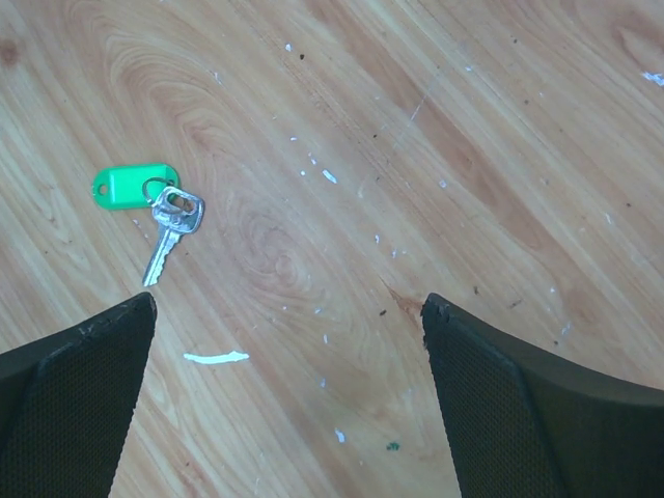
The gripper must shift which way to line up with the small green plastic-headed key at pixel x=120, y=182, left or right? left
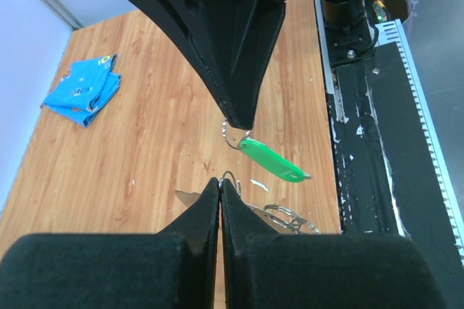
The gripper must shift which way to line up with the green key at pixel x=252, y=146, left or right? right
